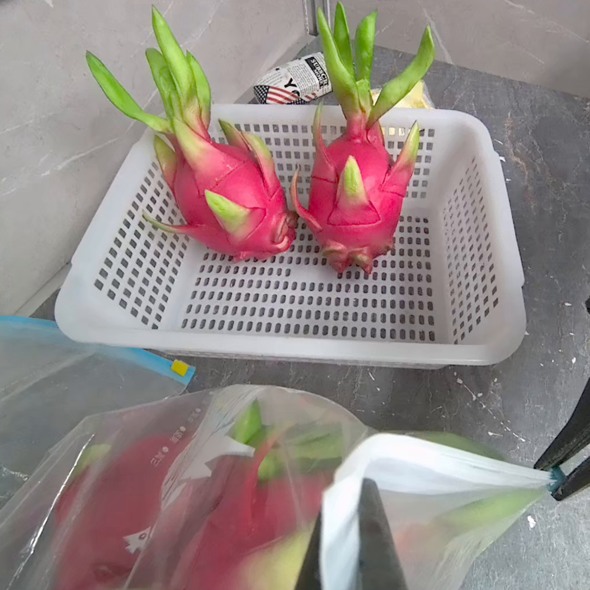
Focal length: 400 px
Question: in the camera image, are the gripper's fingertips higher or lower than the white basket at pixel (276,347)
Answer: lower

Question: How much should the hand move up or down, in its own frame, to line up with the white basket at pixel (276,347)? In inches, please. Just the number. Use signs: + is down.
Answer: 2.8

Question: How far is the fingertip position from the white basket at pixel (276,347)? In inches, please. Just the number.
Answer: 7.4

